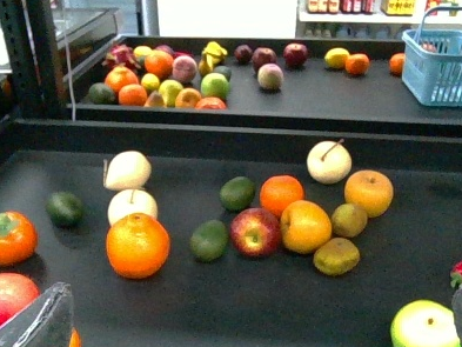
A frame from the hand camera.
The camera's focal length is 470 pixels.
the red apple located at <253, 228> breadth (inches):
3.3
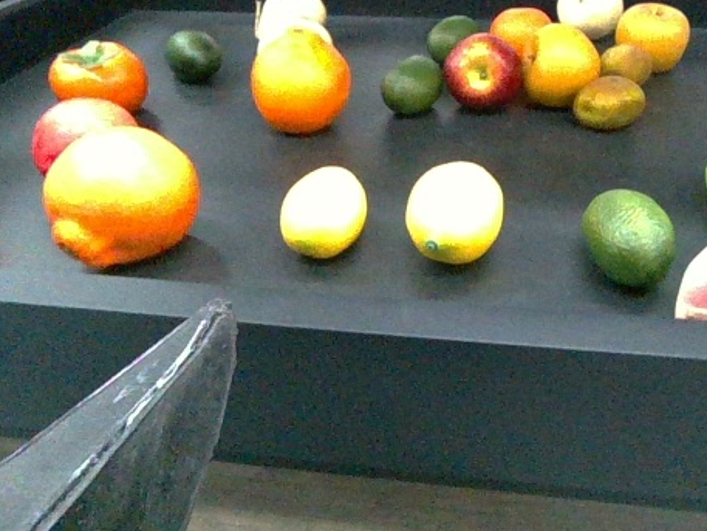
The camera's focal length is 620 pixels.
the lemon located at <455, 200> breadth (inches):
2.6
